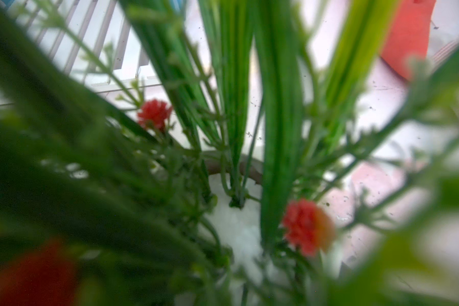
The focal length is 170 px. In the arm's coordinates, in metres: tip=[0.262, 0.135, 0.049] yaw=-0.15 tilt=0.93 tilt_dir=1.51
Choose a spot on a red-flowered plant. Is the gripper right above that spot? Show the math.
Red-flowered plant: at (303, 235)
Spot straight below the gripper: (224, 246)
Error right in the image ≈ 0.040 m
Error up in the image ≈ 0.005 m
Image right, in the arm's axes = (cos(yaw), sin(yaw)) = (cos(-0.15), sin(-0.15)) = (0.989, -0.149)
Image up, in the arm's axes = (-sin(yaw), cos(yaw)) = (0.149, 0.989)
Move = error right × image right + error up × image up = 0.040 × (0.989, -0.149) + 0.005 × (0.149, 0.989) = (0.040, -0.001) m
Goal = tip + move = (0.262, 0.135) + (0.040, -0.001) = (0.302, 0.134) m
Distance to move = √(0.040² + (-0.001)²) = 0.040 m
Lined up (within 0.02 m)? 0.040 ≥ 0.02, so no
